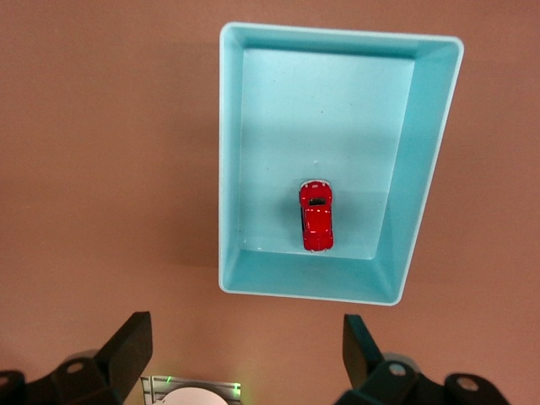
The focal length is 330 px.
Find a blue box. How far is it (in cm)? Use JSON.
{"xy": [346, 109], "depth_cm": 43.9}
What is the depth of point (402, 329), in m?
0.574
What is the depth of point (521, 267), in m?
0.520
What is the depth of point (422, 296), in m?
0.546
